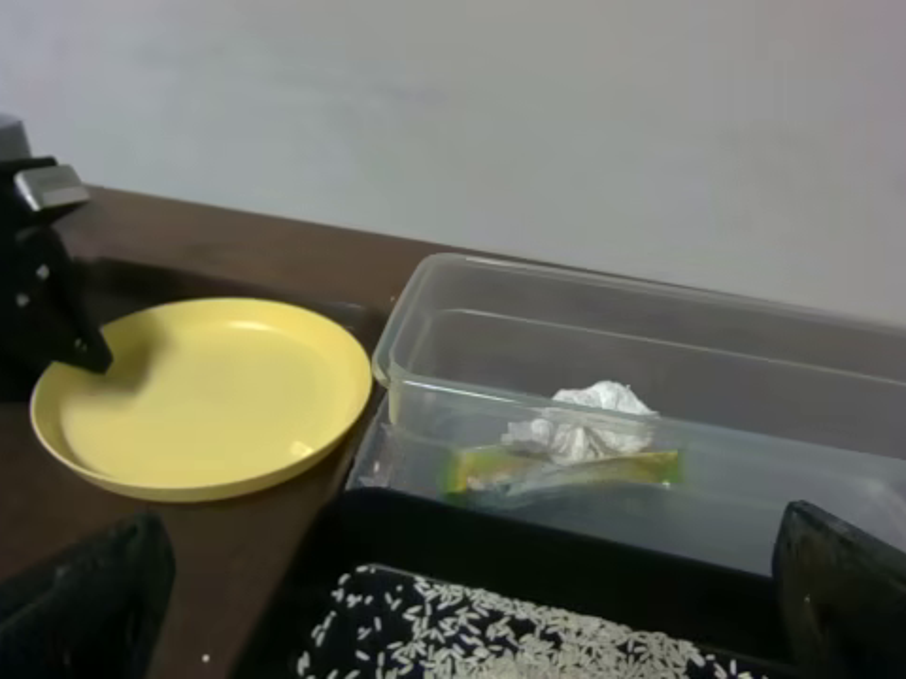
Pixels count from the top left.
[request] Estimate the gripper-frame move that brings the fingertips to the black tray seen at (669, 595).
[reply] right by 84 mm, down by 128 mm, forward by 111 mm
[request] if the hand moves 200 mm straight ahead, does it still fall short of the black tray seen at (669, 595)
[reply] no
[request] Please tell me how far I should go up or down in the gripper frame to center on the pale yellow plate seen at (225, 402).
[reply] down by 116 mm
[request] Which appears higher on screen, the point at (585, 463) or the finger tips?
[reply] the point at (585, 463)
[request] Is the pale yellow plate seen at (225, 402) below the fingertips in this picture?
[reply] no
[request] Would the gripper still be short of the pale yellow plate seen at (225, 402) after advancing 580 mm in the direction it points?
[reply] no
